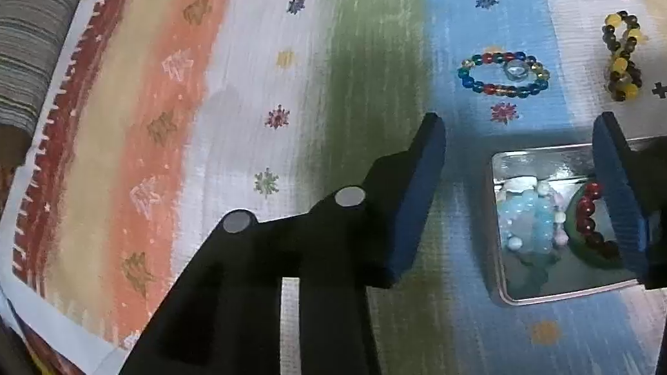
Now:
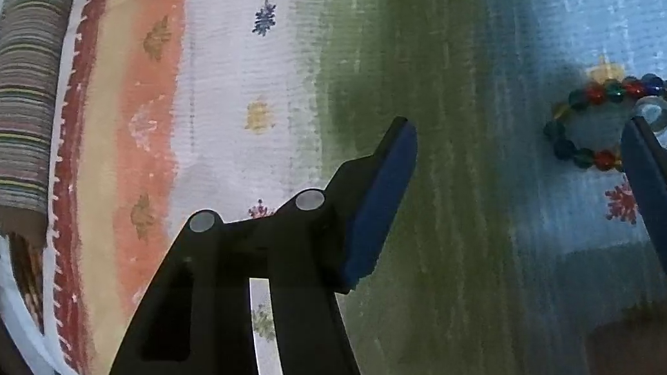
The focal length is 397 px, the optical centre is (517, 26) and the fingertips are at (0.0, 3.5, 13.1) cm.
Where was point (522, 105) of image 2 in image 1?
[446, 61]
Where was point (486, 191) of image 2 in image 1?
[424, 99]
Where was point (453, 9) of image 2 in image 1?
[413, 13]
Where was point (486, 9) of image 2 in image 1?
[431, 14]
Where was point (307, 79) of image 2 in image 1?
[325, 39]
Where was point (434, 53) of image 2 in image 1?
[401, 34]
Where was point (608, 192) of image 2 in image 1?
[492, 107]
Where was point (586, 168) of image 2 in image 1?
[479, 93]
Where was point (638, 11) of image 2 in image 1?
[515, 22]
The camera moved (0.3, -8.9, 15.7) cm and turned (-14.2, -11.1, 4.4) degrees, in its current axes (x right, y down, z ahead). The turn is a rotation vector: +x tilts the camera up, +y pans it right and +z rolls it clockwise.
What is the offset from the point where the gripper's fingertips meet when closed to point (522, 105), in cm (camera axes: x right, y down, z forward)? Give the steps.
Same point in image 1: (446, 61)
Lens distortion: small
Without the rotation = (446, 61) rotated by (14.2, 11.1, -4.4) degrees = (523, -36)
Parallax in y = -36 - 105 = -141 px
Pixels from centre = -36 - 26 = -62 px
Depth = (focal length * move down - pixels from centre * move ahead) / parallax = (397 * (-8.9) - (-62) * 15.7) / (-141) = (-3533.3 - (-973.4)) / (-141) = -2559.9 / (-141) = 18.2 cm
Right of the camera = (x - centre x) * depth / focal length = (522 - 517) * 18.2 / 397 = 0.2 cm
Down from the camera = (y - centre y) * depth / focal length = (105 - 26) * 18.2 / 397 = 3.6 cm
Offset = (right, down, depth) - fingertips = (0.2, 3.6, 18.2) - (0.0, 3.5, 13.1) = (0.2, 0.1, 5.1) cm
If I closed now, would that point be between the fingertips? no
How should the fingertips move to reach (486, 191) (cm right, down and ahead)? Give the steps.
Same point in image 1: (424, 99)
Lens distortion: small
Without the rotation = (424, 99) rotated by (14.2, 11.1, -4.4) degrees = (506, 3)
Parallax in y = 3 - 191 = -188 px
Pixels from centre = 3 - 26 = -23 px
Depth = (focal length * move down - pixels from centre * move ahead) / parallax = (397 * (-8.9) - (-23) * 15.7) / (-188) = (-3533.3 - (-361.1)) / (-188) = -3172.2 / (-188) = 16.9 cm
Right of the camera: about -1.4 cm
Down from the camera: about 7.5 cm
Offset = (right, down, depth) - fingertips = (-1.4, 7.5, 16.9) - (0.0, 3.5, 13.1) = (-1.4, 4.0, 3.8) cm
If I closed now, would that point be between the fingertips? no
